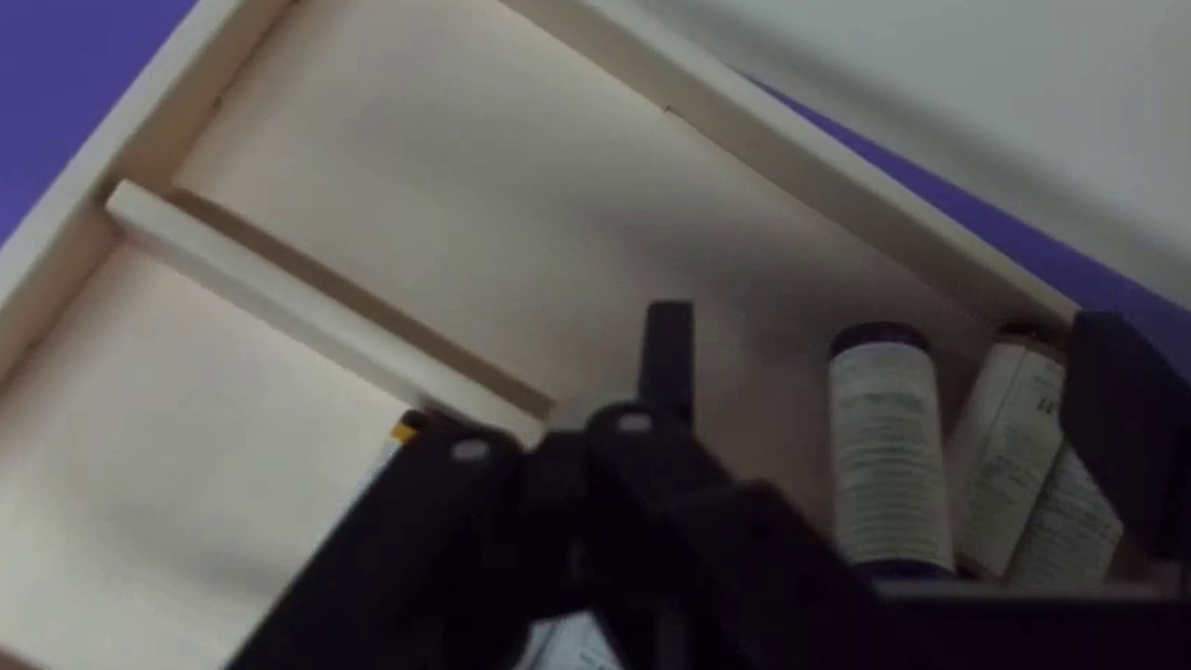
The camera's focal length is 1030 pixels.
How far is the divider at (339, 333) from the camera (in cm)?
18.5
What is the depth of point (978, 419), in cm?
24.1
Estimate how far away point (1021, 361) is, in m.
0.242
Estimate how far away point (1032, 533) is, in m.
0.239
